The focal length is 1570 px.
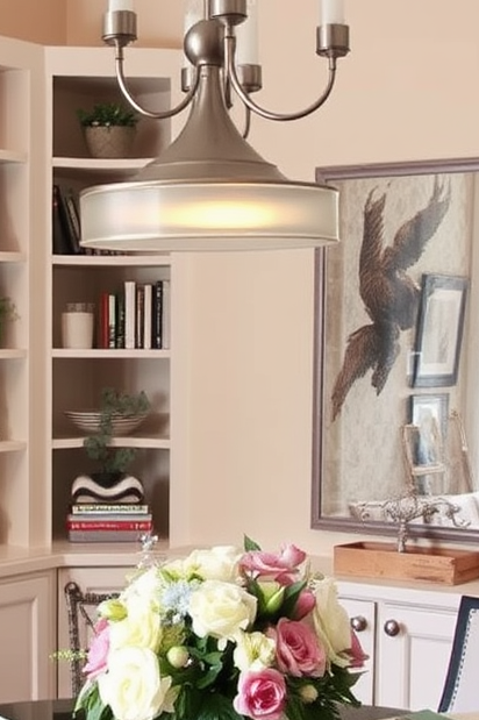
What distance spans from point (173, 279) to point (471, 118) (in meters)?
1.06

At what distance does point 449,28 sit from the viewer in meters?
4.44

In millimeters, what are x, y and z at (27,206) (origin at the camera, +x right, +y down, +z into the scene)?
(-640, -462, 4719)

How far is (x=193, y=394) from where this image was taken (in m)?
4.90

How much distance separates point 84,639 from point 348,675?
2.21 m

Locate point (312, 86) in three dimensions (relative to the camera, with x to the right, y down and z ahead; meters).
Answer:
(0.21, -0.80, 4.70)

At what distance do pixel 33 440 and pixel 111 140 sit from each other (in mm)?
957

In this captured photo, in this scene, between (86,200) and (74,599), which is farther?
(74,599)

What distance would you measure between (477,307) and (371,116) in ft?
2.12

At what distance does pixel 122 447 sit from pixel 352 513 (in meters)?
0.80

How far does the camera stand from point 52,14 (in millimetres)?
5142

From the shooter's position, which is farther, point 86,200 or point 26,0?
point 26,0

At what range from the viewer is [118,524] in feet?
15.8

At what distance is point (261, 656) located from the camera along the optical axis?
2.35 metres

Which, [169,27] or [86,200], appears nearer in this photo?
[86,200]

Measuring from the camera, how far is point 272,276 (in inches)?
187

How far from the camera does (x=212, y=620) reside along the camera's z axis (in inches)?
92.4

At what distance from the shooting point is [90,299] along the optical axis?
16.9 ft

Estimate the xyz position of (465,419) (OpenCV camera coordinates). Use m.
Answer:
(0.62, 0.17, 4.37)

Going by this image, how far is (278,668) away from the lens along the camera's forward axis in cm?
238

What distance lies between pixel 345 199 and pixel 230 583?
2333mm
